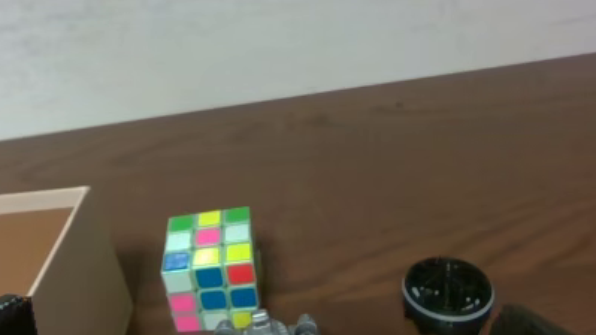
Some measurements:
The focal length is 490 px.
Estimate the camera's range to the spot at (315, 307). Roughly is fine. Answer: about 32 cm
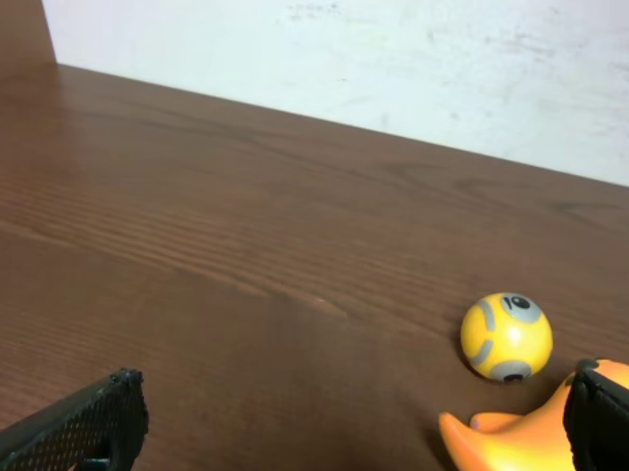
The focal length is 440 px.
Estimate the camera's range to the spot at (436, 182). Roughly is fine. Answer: about 52 cm
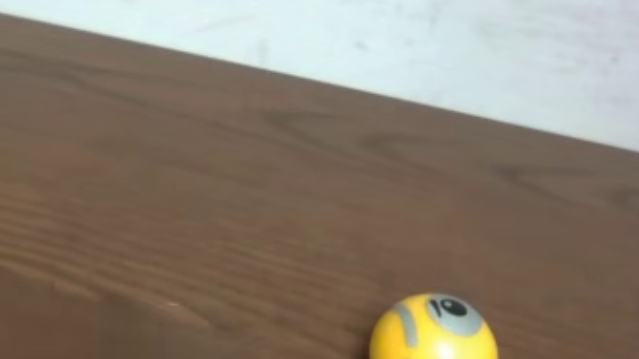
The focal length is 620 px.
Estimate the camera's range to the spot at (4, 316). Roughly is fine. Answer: about 29 cm
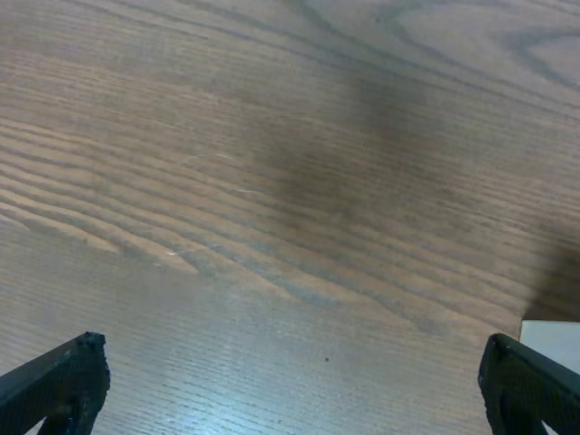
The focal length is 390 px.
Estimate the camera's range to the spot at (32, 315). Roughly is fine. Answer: about 28 cm
